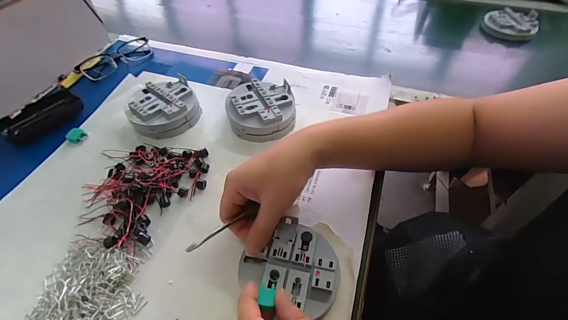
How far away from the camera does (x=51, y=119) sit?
451 mm

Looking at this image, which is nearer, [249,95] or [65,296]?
[65,296]

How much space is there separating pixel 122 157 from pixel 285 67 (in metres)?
0.315

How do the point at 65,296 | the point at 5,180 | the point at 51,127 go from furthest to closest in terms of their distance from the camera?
the point at 51,127, the point at 5,180, the point at 65,296

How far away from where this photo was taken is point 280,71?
53.7cm

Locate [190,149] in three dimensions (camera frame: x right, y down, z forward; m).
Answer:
(-0.131, -0.015, 0.409)

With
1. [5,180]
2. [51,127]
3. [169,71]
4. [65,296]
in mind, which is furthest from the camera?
[169,71]

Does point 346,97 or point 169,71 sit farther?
point 169,71

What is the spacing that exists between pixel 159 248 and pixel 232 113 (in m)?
0.202

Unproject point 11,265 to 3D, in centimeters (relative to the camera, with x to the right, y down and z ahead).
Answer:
(-29.9, 11.6, 32.0)

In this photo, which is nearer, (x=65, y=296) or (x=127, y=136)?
(x=65, y=296)

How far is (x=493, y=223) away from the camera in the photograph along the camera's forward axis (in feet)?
2.085

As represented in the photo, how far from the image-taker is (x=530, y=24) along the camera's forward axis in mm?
613

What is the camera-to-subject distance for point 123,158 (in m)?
0.396

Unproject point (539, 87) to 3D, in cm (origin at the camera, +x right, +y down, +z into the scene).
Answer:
(26.7, -7.6, 30.4)

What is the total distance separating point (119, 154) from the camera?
1.321ft

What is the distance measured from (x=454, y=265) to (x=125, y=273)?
40.3 centimetres

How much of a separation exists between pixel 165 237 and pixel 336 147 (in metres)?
0.221

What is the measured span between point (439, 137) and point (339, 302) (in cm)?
21.3

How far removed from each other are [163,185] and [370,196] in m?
0.261

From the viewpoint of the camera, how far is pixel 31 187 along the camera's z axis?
1.255 feet

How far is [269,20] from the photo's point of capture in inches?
42.98

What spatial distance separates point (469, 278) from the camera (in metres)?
0.369
